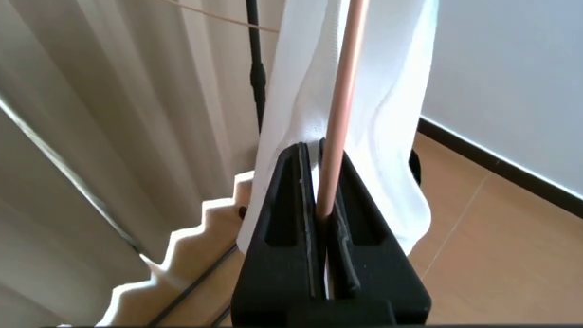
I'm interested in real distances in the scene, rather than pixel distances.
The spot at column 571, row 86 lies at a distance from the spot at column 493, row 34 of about 0.32 m.
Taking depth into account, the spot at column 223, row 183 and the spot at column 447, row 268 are 0.94 m apart.
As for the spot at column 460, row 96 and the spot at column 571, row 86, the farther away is the spot at column 460, row 96.
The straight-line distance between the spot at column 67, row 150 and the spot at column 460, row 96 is 1.50 m.
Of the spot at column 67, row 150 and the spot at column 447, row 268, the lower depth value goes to the spot at column 67, row 150.
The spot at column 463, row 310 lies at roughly 1.07 m from the camera.
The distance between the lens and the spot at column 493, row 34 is 1.18 m.
